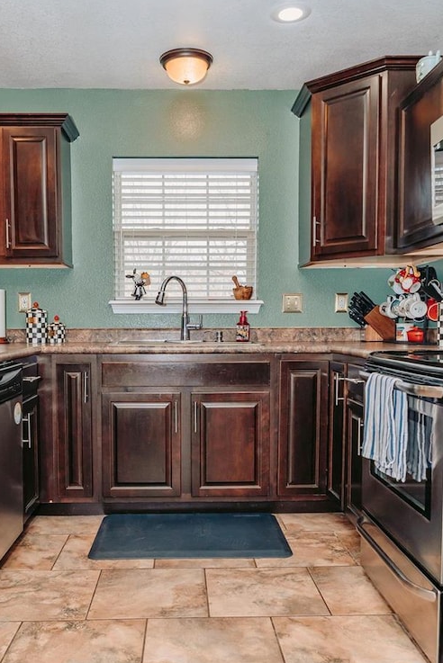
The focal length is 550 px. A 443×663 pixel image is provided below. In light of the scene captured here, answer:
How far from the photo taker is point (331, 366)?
2957mm

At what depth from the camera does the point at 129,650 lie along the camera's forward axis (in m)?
1.70

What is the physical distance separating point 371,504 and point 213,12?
231 cm

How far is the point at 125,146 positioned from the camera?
353 centimetres

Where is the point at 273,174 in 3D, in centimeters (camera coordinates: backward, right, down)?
(-359, 32, -99)

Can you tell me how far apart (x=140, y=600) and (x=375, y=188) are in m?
2.27

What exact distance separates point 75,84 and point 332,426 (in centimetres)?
254

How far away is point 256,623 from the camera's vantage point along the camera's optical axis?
6.16 ft

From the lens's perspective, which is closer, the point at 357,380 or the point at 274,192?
the point at 357,380

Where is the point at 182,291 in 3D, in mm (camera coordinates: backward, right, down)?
(-3526, -250, -248)

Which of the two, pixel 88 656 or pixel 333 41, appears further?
pixel 333 41

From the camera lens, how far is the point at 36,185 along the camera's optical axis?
3173 millimetres

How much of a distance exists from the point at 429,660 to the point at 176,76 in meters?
2.91

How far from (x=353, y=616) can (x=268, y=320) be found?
77.5 inches

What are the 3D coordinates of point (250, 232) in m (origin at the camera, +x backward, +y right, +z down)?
(-3.61, 0.19, -0.63)

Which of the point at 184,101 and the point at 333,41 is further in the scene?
the point at 184,101

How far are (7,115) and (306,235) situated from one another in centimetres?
183

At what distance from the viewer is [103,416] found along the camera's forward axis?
2.93 m

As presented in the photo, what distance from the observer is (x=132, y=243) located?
356 cm

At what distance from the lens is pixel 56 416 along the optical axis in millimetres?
2913

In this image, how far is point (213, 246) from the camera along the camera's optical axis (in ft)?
11.8

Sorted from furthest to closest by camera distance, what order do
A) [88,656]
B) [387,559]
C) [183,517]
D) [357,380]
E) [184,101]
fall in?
[184,101], [183,517], [357,380], [387,559], [88,656]

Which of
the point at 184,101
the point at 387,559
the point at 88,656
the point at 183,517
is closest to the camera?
the point at 88,656
